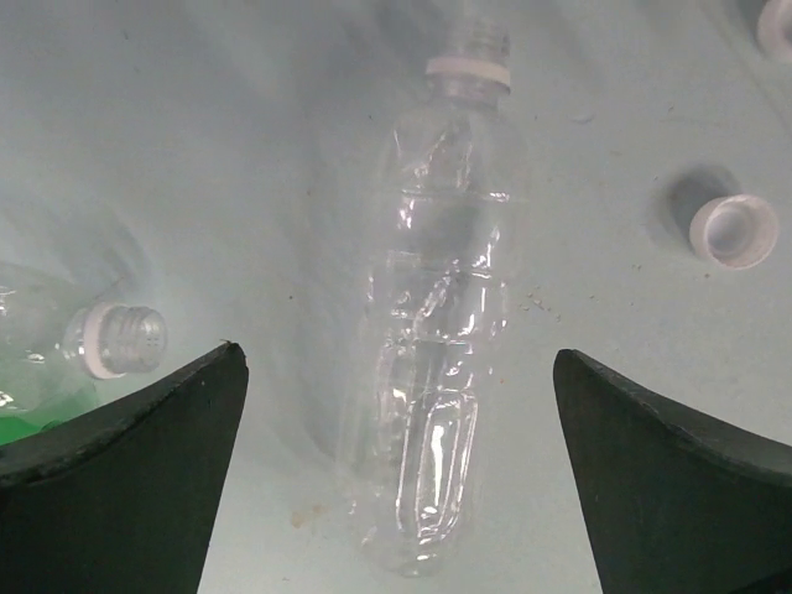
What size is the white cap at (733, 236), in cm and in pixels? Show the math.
True size ≈ 3.1 cm
Edge pixels: (733, 196), (733, 267)
Size in pixels = 267 − 196 = 71 px
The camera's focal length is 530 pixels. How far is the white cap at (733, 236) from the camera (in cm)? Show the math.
Depth = focal length × true size ÷ size in pixels = 530 × 3.1 ÷ 71 = 23.1 cm
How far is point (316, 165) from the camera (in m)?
0.234
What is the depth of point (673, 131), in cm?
22.7
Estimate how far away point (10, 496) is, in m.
0.062
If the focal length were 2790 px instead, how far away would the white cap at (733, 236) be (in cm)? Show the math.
Depth = focal length × true size ÷ size in pixels = 2790 × 3.1 ÷ 71 = 121.8 cm
